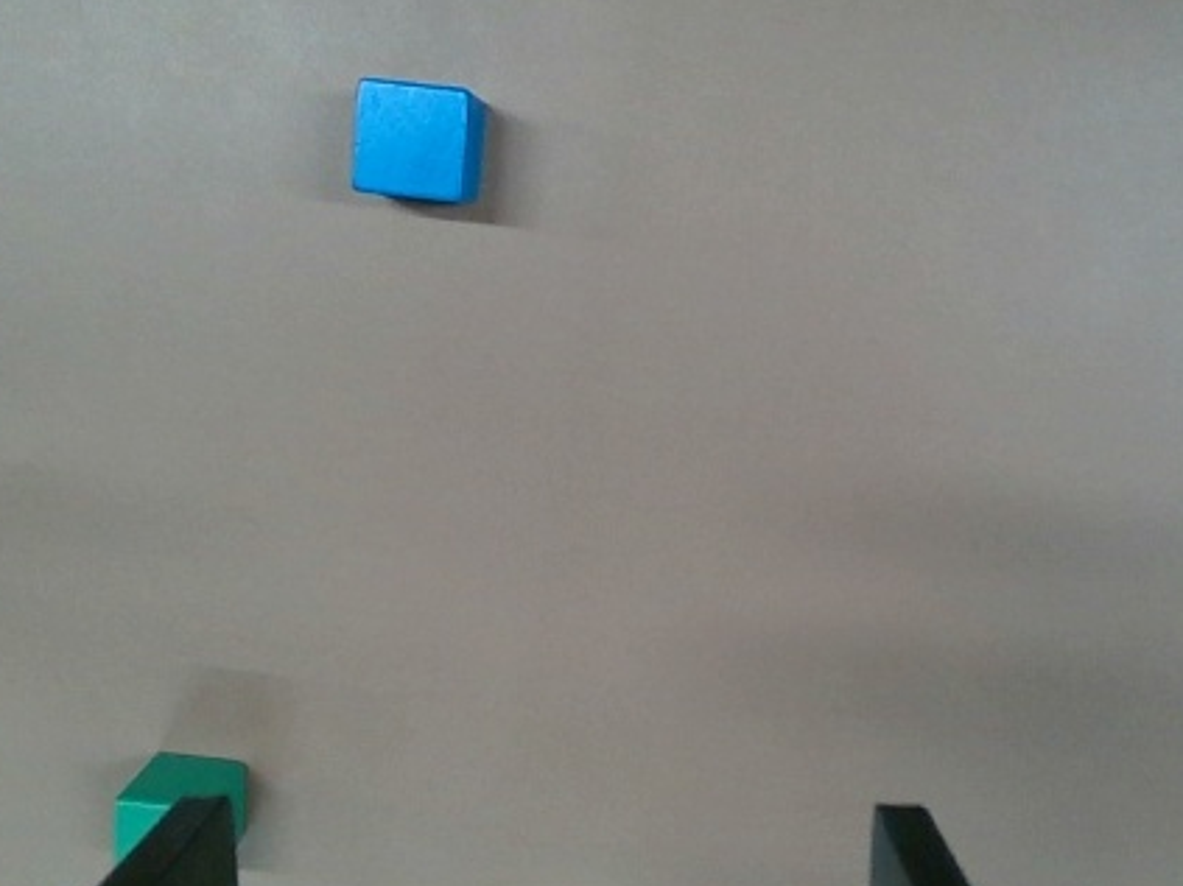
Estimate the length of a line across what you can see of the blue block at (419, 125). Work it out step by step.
True span ≈ 4.9 cm
Opposite edges: (412, 199), (423, 85)
Span in pixels = √((423 - 412)² + (199 - 85)²) = 115 px
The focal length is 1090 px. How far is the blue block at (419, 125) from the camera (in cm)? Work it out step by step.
Distance = focal length × true span / span in pixels = 1090 × 4.9 / 115 = 46.4 cm
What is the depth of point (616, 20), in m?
0.51
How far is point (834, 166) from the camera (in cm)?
52.2
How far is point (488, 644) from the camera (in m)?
0.58
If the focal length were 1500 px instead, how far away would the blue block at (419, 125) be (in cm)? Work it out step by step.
Distance = focal length × true span / span in pixels = 1500 × 4.9 / 115 = 63.9 cm
